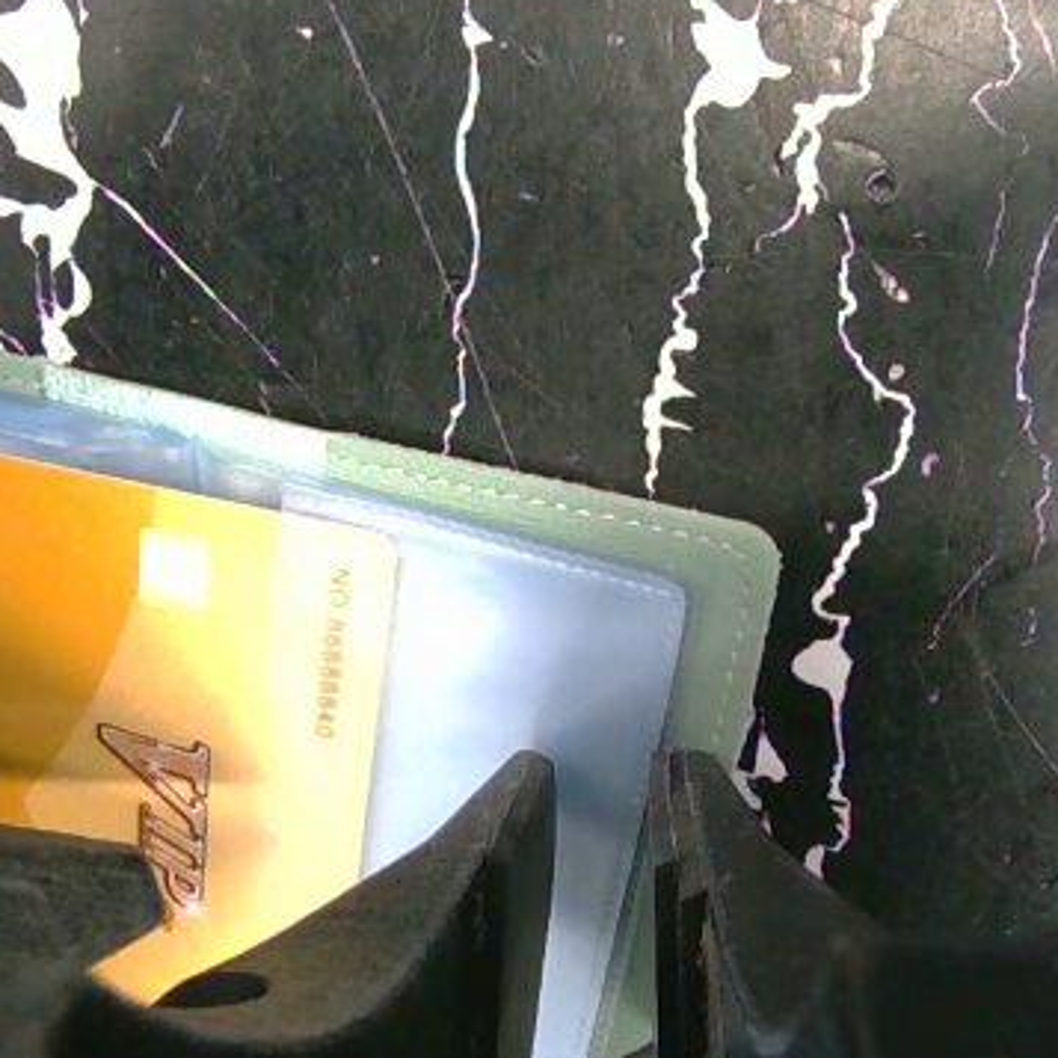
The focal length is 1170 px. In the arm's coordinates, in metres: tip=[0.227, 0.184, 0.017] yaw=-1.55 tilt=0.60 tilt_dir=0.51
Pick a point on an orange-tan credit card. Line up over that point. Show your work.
Orange-tan credit card: pixel (176, 644)
Going straight down, the gripper lands at: (606, 761)
Gap right in the picture ≈ -0.056 m
Gap up in the picture ≈ 0.013 m
Picture right, in the arm's axes = (cos(yaw), sin(yaw)) = (cos(-1.55), sin(-1.55)) = (0.021, -1.000)
Picture up, in the arm's axes = (-sin(yaw), cos(yaw)) = (1.000, 0.021)
Move = gap right * picture right + gap up * picture up = -0.056 * (0.021, -1.000) + 0.013 * (1.000, 0.021) = (0.012, 0.056) m
Goal = tip + move = (0.227, 0.184) + (0.012, 0.056) = (0.239, 0.240) m
Distance to move = sqrt(0.012^2 + 0.056^2) = 0.057 m
Lined up to begin with (within 0.02 m)? 0.057 >= 0.02, so no
